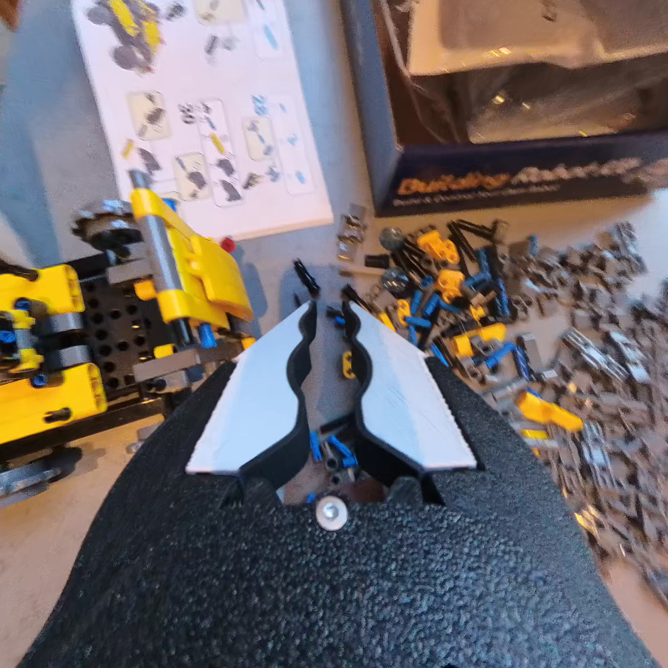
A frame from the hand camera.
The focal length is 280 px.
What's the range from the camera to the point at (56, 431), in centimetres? Estimated at 13.3 centimetres.
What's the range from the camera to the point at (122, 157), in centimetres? Looks like 17.7 centimetres.
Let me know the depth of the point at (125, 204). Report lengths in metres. The depth is 0.141 metres.
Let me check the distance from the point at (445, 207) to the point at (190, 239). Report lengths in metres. Best guess: 0.158 metres.
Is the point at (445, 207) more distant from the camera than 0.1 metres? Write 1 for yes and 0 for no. 1
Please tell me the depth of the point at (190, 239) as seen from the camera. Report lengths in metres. Roughly 0.101 metres.
